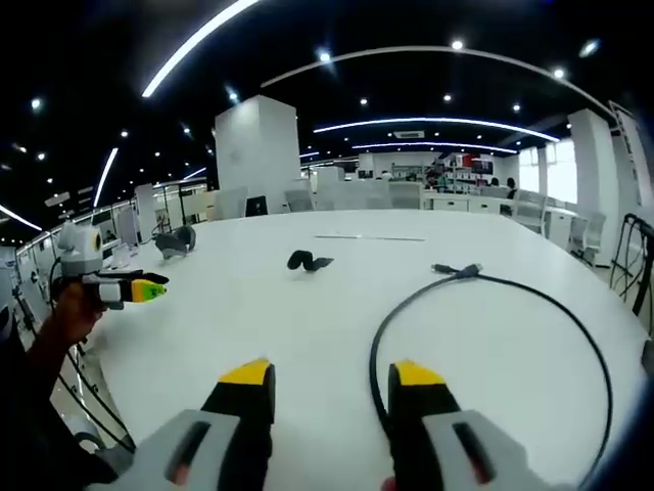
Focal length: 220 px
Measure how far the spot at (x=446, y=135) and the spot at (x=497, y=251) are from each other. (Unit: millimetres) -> 6676 millimetres.
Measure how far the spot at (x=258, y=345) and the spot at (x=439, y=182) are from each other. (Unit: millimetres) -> 6046 millimetres.
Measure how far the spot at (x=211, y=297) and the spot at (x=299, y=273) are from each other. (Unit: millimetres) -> 154 millimetres.
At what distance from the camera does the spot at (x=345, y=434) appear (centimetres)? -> 10.1 centimetres.
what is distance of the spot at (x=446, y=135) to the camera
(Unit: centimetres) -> 495.5 centimetres.
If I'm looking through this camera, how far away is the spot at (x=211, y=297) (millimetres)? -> 299 millimetres.
